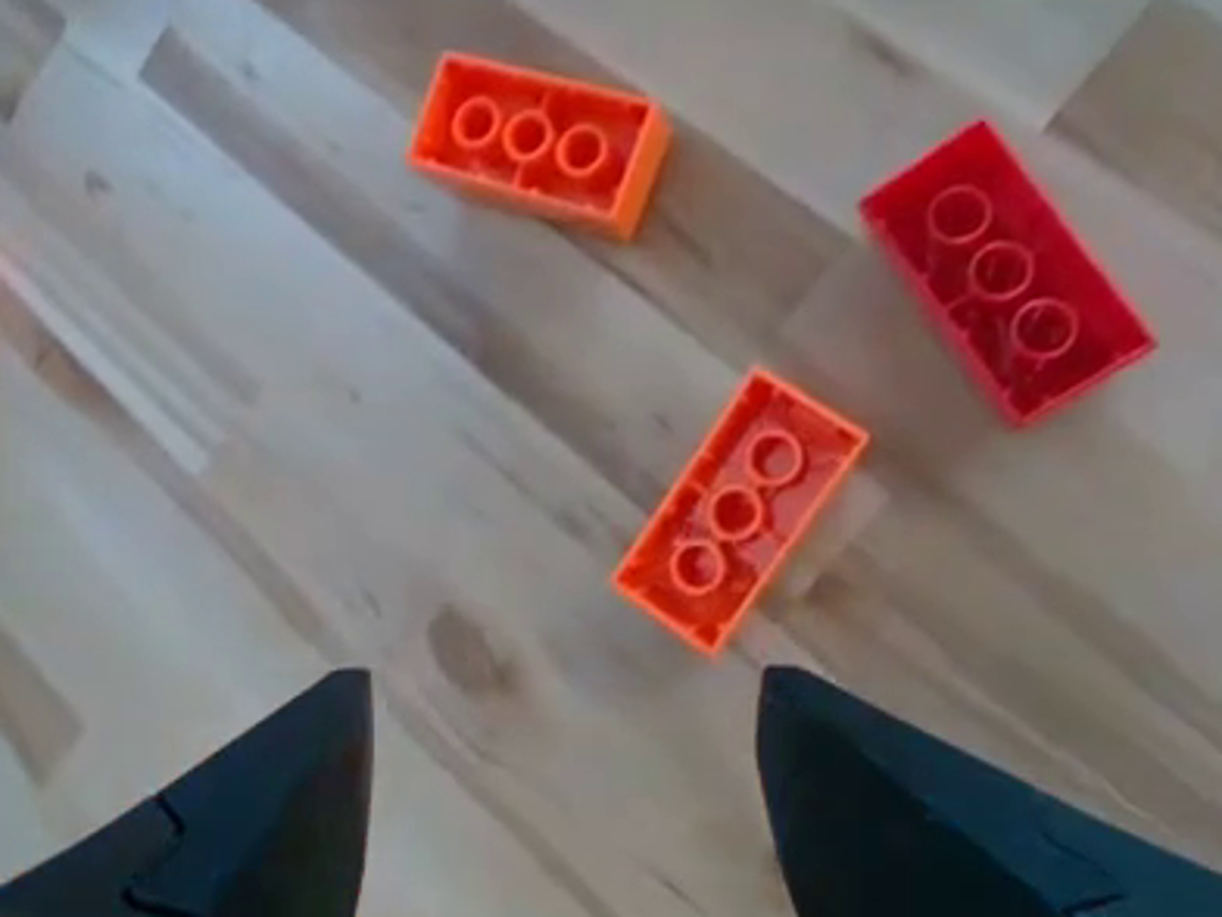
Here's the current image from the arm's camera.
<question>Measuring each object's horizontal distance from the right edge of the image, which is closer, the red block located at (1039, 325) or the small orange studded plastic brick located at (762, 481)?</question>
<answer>the red block</answer>
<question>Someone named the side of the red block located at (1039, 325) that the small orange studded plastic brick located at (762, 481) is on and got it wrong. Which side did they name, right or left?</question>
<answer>right</answer>
